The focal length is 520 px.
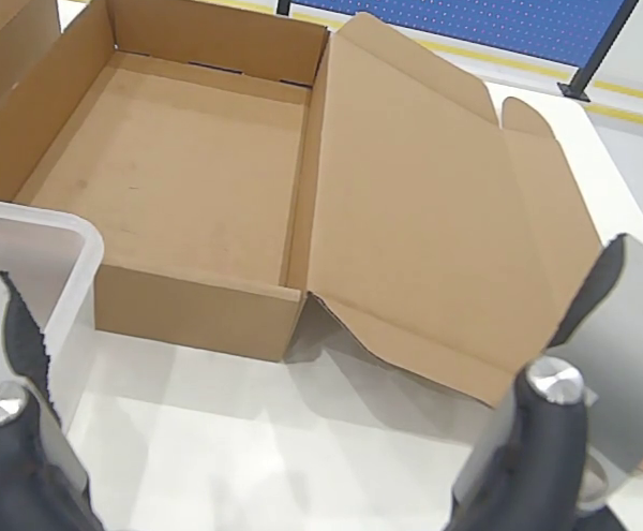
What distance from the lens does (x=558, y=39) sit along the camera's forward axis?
2.39m

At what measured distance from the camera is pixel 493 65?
2481 mm

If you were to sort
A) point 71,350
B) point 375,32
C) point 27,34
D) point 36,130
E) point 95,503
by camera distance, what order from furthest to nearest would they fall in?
point 375,32 > point 27,34 > point 36,130 > point 95,503 > point 71,350

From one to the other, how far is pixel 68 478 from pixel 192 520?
196 mm

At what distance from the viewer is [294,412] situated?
0.30 m

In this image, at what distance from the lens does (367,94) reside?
42.7cm

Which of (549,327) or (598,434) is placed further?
(549,327)

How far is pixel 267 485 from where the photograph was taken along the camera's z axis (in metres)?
0.27

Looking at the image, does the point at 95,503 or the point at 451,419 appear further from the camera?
the point at 451,419

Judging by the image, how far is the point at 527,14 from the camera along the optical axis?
231.4 cm

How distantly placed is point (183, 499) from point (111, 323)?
10.6cm

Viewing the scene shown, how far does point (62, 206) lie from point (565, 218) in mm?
413

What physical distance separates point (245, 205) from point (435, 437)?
0.685 feet

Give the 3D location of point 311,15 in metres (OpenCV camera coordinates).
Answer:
(-0.040, -1.179, 2.367)

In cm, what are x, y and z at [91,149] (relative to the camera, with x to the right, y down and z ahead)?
(-18.2, -9.2, 39.3)

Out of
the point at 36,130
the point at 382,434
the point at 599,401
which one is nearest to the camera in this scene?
the point at 599,401

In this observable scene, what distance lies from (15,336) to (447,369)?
0.723 ft

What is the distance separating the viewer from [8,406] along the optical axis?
76 mm

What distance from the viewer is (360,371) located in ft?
1.06

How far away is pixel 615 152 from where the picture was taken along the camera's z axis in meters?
2.18

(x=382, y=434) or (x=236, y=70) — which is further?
(x=236, y=70)

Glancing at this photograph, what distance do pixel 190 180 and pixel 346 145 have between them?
125 millimetres

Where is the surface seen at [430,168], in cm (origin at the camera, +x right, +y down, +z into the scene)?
(8.6, -7.6, 40.8)
